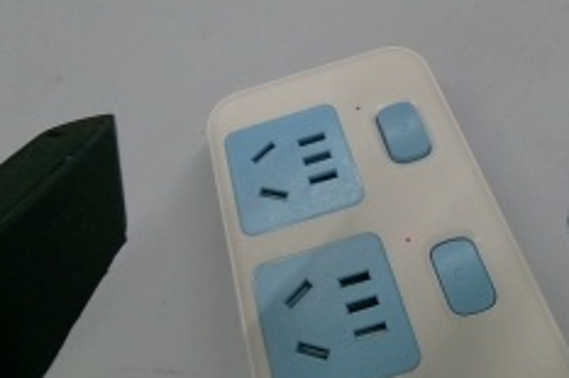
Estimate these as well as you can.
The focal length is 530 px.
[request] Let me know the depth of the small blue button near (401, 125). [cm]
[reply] ~15 cm
